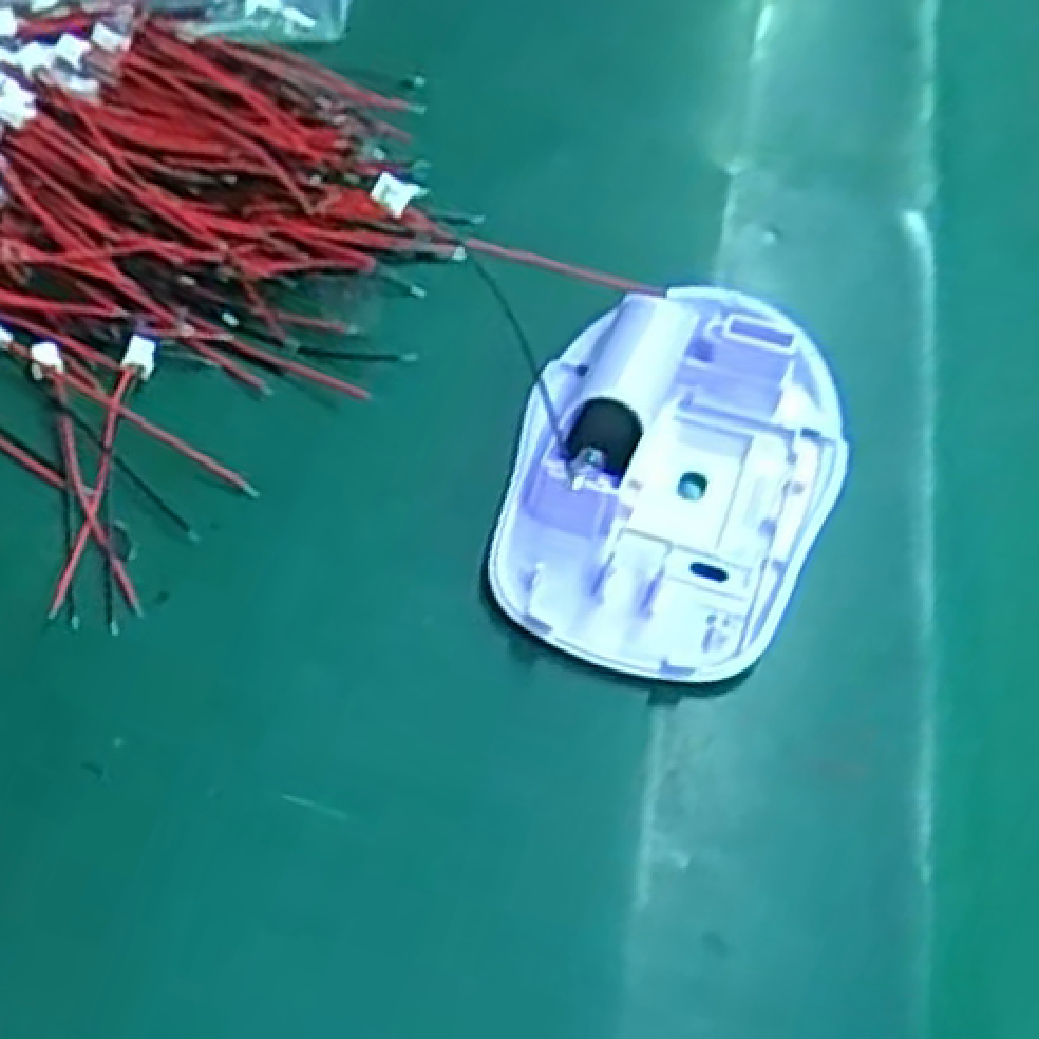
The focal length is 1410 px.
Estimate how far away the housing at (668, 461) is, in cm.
27.6
